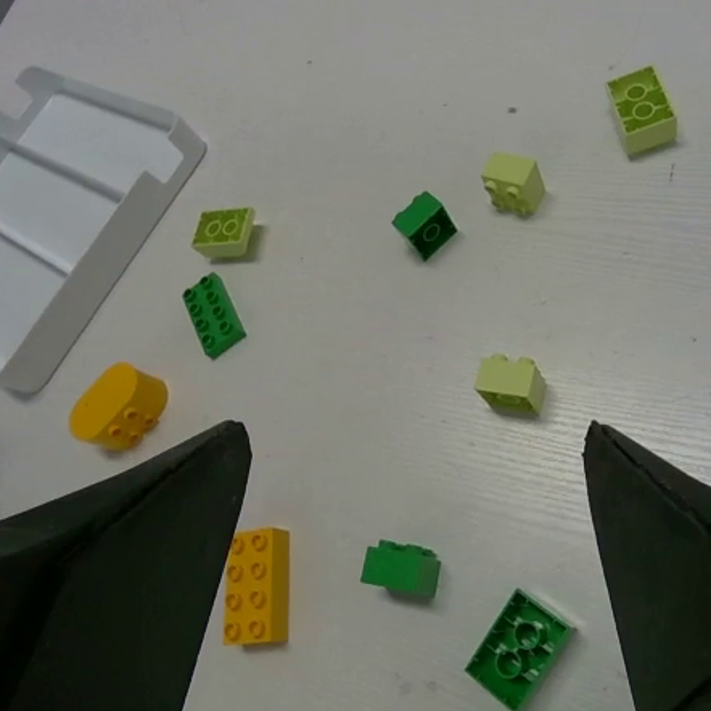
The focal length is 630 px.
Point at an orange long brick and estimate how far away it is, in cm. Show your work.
Position in the image: (258, 584)
Edges: (256, 530), (256, 644)
Size in the image = 644 - 530 = 114 px
Actual size ≈ 6.3 cm
Distance from the camera = focal length · actual size / size in the image = 630 · 6.3 / 114 = 34.8 cm
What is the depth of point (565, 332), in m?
0.378
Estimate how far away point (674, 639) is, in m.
0.095
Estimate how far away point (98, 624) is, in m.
0.085
